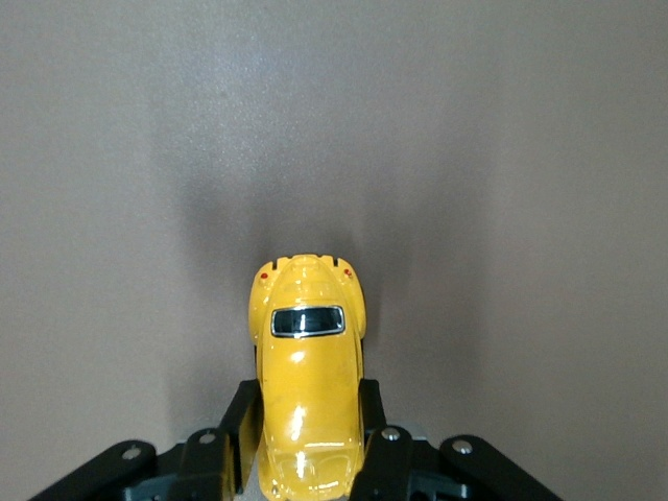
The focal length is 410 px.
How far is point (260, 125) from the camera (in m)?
0.17
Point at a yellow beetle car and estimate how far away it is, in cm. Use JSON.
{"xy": [307, 313], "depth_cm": 14.7}
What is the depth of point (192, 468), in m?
0.10
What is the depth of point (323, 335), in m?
0.15
